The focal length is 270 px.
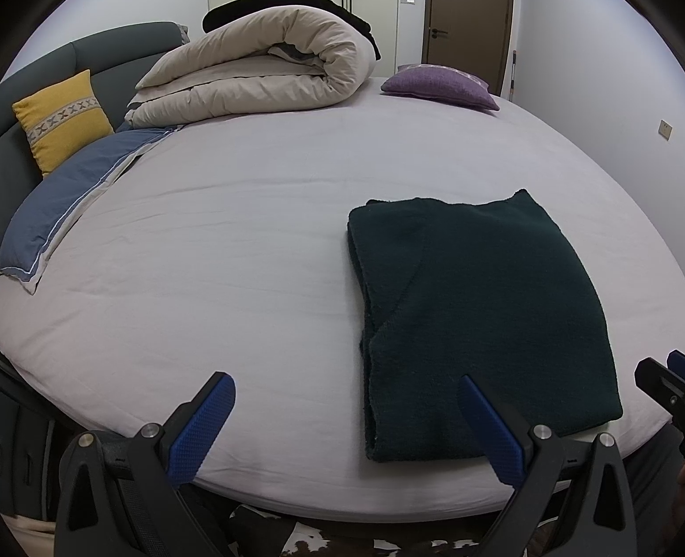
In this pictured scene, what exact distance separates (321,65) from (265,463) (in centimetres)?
85.5

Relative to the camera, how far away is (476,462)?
0.138m

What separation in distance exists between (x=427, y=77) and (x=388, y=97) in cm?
15.7

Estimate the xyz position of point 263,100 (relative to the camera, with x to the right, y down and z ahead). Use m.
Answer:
(-0.221, -0.504, 0.622)

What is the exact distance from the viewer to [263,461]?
5.77 inches

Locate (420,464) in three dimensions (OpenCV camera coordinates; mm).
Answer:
(51, 121, 142)

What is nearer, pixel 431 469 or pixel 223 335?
pixel 431 469

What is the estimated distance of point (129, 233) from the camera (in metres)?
0.319

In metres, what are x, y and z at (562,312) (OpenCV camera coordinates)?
(0.186, 0.026, 0.171)

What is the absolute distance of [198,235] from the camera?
0.974 feet

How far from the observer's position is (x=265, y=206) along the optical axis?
32.5cm

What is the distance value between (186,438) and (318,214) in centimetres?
27.7

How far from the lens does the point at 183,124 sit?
0.706m

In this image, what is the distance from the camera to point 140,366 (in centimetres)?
18.4

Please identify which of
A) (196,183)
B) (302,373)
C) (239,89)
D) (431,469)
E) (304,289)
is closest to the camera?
(431,469)

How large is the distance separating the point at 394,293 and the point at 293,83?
27.91 inches

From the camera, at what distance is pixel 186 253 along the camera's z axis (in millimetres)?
276

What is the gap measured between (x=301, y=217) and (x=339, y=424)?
226 millimetres

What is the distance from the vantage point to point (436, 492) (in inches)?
5.03

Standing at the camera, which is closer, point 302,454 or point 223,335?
point 302,454

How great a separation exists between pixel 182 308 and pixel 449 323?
23.4cm

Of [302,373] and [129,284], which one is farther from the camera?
[129,284]

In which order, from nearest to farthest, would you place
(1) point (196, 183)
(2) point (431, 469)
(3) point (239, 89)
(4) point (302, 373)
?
1. (2) point (431, 469)
2. (4) point (302, 373)
3. (1) point (196, 183)
4. (3) point (239, 89)
